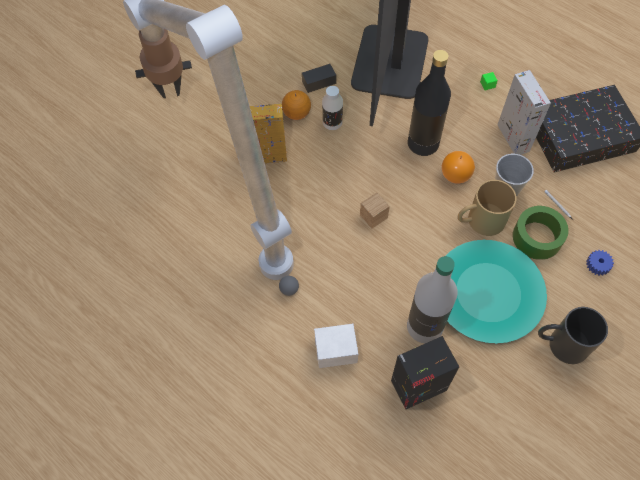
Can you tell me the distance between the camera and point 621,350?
1450 mm

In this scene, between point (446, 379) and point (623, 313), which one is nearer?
point (446, 379)

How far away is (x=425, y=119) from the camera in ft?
5.10

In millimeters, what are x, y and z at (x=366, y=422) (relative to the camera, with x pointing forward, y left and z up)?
(1389, -91, -357)

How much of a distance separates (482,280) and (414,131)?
1.218 feet

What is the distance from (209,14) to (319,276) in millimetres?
682

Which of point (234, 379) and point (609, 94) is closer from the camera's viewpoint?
point (234, 379)

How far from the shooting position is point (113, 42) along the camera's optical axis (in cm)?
185.1

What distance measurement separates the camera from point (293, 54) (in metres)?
1.82

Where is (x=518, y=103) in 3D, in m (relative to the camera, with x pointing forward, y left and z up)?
(1.575, -0.440, 0.303)

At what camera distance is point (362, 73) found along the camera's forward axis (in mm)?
1779

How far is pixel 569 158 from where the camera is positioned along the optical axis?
1607 millimetres

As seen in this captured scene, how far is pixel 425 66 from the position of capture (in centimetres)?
180.0

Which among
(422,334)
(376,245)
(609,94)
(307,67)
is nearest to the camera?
(422,334)

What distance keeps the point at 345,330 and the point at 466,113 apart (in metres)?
0.66

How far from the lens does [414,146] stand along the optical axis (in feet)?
5.44

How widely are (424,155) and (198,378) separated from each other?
727 millimetres

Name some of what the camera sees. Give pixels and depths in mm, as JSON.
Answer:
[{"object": "box", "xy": [523, 112], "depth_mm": 1565}, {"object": "ball", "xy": [288, 285], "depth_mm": 1481}]
